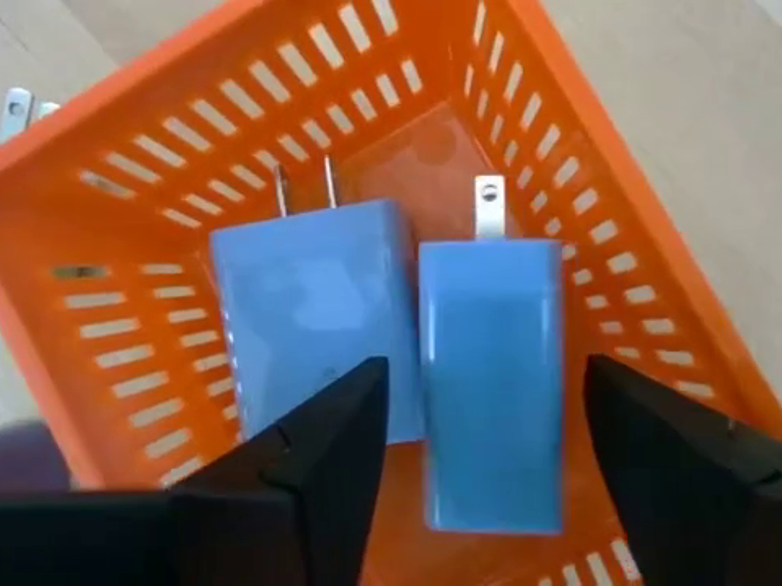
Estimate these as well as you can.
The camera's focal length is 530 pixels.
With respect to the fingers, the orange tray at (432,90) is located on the left.
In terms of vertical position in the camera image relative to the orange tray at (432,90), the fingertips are further down.
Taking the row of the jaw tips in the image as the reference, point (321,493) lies below it.
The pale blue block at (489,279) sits 1.0 inches from the gripper's fingertips.
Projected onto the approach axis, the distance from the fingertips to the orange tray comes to 2.0 inches.
